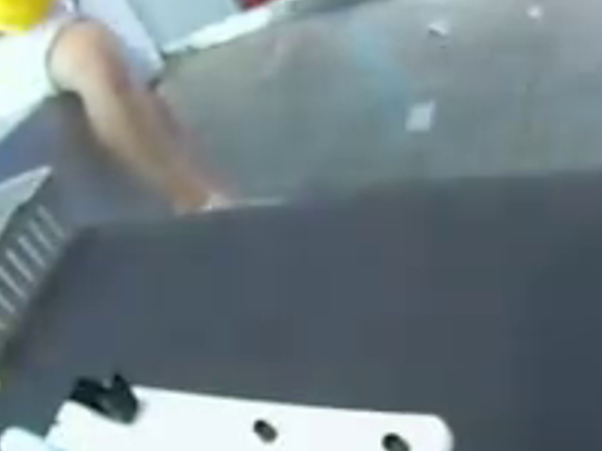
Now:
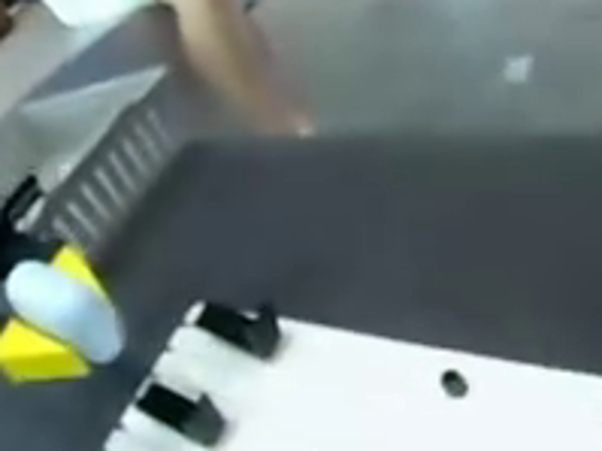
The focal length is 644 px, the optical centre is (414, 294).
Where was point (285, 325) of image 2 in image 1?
[141, 392]
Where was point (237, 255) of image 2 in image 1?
[123, 336]
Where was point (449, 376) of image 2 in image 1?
[259, 425]
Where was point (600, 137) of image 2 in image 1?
[412, 192]
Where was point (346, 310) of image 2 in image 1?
[192, 375]
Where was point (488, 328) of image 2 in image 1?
[302, 380]
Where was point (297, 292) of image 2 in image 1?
[156, 363]
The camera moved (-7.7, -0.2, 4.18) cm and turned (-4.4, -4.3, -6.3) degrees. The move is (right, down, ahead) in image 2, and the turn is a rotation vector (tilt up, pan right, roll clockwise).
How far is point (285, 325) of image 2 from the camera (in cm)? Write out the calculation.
Match in image 1: (141, 392)
Lens distortion: too large to triangulate
Depth ≈ 36.7 cm
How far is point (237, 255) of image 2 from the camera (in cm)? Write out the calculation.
Match in image 1: (123, 336)
Lens distortion: too large to triangulate
Depth ≈ 43.6 cm
